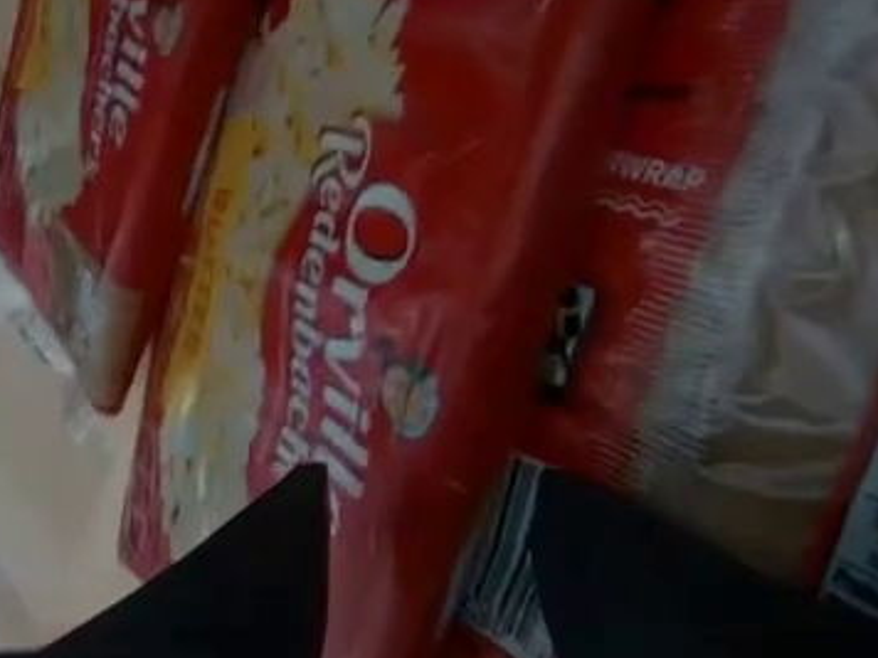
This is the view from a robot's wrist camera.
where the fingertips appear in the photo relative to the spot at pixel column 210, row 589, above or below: Above.
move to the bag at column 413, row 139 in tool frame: 0.5 centimetres left, 4.7 centimetres up and 1.8 centimetres forward.
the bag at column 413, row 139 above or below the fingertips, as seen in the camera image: Above.
